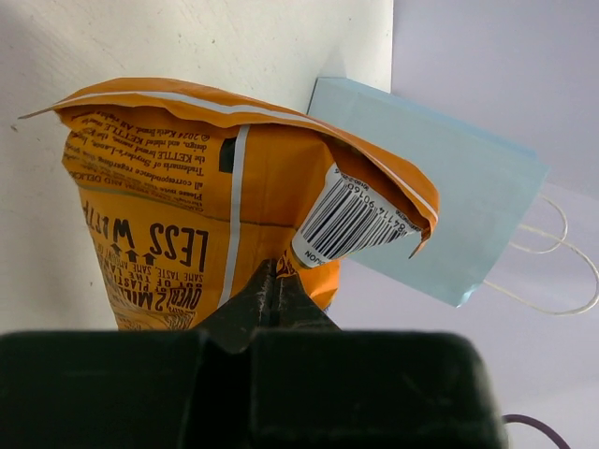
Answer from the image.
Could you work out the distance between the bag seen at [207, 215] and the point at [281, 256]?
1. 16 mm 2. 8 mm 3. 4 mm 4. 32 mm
4.
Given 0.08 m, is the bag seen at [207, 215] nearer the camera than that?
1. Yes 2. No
2.
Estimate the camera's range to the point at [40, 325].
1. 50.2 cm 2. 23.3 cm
2.
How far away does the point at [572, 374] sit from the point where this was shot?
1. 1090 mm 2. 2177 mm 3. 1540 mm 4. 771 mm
4.
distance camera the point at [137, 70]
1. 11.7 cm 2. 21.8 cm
2.
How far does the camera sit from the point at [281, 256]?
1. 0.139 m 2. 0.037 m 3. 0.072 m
1.
